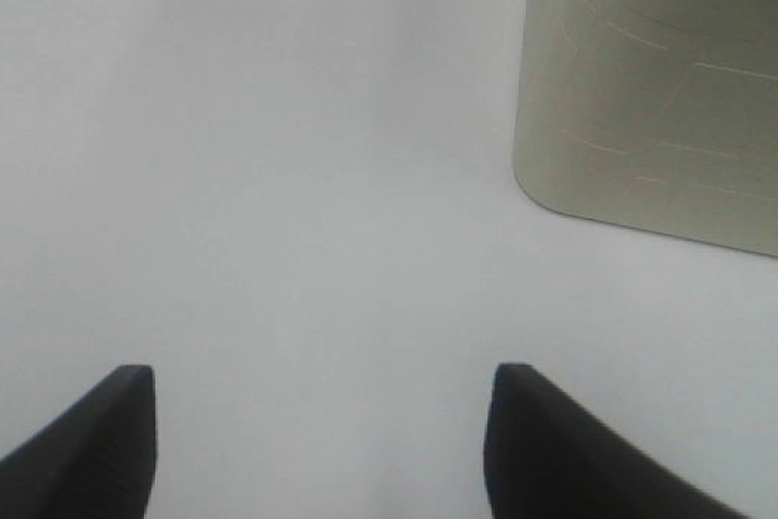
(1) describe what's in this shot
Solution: A beige-olive object with thin pale line markings is partly in view at the top right on a plain pale grey surface, with two dark gripper fingers at the bottom edge.
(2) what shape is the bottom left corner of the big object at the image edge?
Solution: rounded
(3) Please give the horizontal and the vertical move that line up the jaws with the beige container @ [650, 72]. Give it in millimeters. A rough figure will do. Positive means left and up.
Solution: [-135, 29]
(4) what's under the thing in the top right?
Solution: A plain pale grey surface is under the beige object.
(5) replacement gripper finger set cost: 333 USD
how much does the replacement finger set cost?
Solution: The replacement gripper finger set costs 333 USD.
